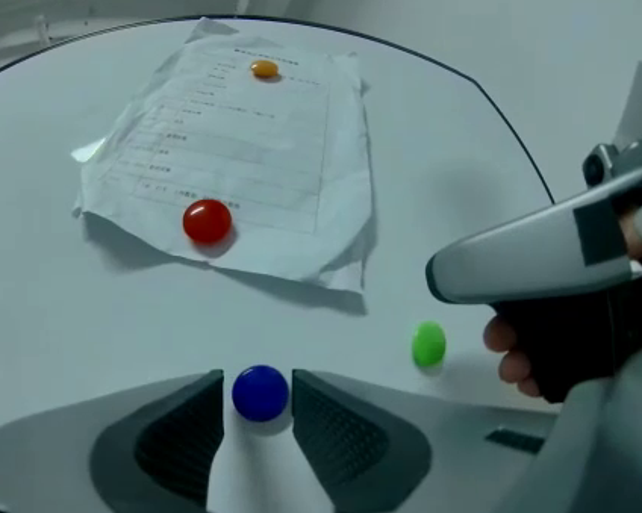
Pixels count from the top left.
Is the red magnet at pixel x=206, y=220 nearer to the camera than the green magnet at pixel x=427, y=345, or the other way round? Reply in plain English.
The red magnet.
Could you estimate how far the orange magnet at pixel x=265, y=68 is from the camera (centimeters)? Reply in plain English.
The orange magnet at pixel x=265, y=68 sits about 18.9 cm away.
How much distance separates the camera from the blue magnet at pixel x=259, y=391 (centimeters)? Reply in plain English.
It's about 10.4 cm away.
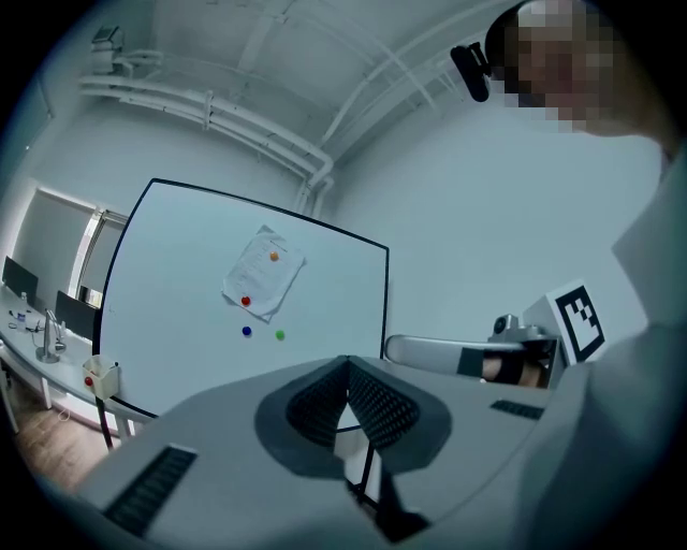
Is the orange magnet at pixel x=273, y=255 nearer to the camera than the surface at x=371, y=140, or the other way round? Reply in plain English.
The orange magnet at pixel x=273, y=255.
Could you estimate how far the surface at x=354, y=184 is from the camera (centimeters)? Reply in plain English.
The surface at x=354, y=184 sits about 174.5 cm away.
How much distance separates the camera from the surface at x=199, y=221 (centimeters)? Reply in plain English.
It's about 46.1 cm away.
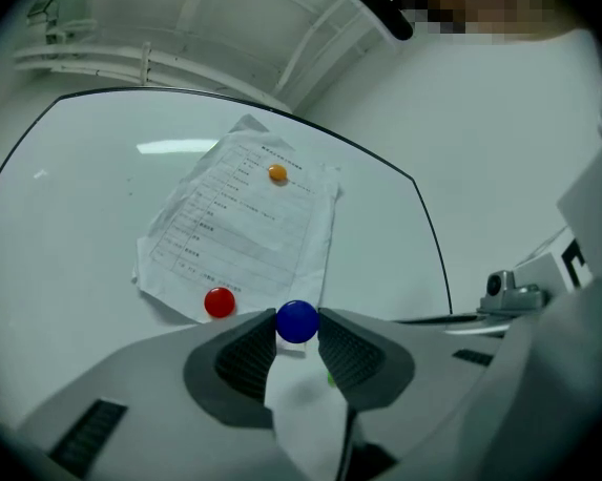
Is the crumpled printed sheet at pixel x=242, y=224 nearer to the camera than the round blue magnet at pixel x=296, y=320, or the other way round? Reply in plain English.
The round blue magnet.
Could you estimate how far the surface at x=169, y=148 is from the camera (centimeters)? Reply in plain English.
The surface at x=169, y=148 sits about 16.2 cm away.
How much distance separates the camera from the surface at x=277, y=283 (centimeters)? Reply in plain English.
It's about 17.5 cm away.
